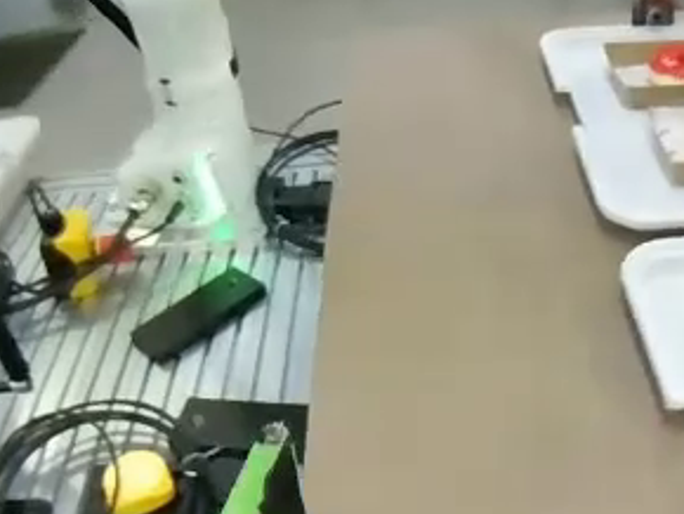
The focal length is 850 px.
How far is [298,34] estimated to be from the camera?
11.474ft

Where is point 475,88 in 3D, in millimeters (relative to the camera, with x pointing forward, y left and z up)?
(979, -153, 197)

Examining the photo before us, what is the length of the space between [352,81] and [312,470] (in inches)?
23.94

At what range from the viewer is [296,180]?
43.51 inches

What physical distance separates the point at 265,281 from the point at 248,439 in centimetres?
25.0

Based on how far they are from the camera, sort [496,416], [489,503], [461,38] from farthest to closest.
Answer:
1. [461,38]
2. [496,416]
3. [489,503]

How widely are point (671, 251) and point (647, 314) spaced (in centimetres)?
8.3

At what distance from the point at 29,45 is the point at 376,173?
3.594 meters

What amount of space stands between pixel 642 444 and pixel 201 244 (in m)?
0.647

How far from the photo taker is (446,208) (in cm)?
78.1

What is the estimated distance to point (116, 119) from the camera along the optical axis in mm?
3060

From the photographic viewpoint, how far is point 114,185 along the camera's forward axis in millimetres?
1129

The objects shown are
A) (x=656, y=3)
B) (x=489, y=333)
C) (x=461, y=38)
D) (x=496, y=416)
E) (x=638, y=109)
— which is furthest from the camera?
(x=461, y=38)

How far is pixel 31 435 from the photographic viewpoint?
0.775m

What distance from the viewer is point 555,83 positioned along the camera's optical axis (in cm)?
92.8

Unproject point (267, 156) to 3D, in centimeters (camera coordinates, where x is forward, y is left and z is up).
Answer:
(117.9, 10.4, 13.7)

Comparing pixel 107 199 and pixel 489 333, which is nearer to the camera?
pixel 489 333

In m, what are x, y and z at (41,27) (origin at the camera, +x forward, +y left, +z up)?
(4.210, 1.607, 1.168)

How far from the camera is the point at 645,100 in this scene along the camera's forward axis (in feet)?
2.860

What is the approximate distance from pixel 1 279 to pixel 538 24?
0.766 metres

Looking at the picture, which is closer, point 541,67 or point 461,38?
point 541,67

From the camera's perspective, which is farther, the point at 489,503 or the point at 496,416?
the point at 496,416

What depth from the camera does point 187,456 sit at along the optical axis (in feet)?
2.414
